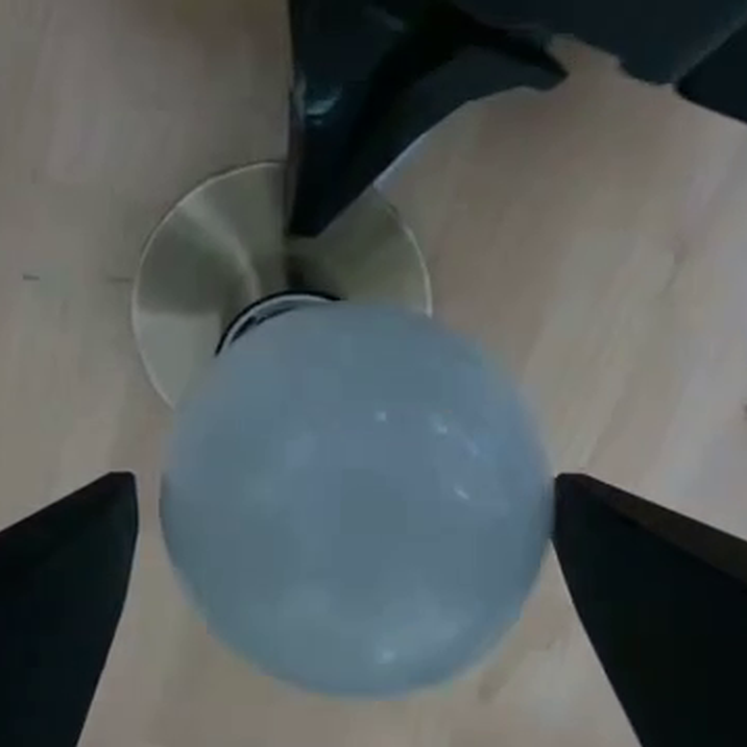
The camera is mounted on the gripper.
> Would pushing the base disc to the right, as seen from the camera, move it toward the lightbulb? Answer in JSON.
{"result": "yes"}
> Which direction, right or left, would you tug the base disc to get it nearer the middle of the image? Answer in JSON.
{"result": "right"}
> With depth measured from the camera, does `depth(the base disc) > depth(the lightbulb)` hold? Answer in JSON.
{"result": "yes"}
> If the camera moved only as far as the lightbulb is away, would it still fall short of the base disc? Answer in JSON.
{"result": "yes"}
> If a horizontal line swept down the image from its top edge, which would it touch first, the lightbulb or the base disc? Answer in JSON.
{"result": "the base disc"}
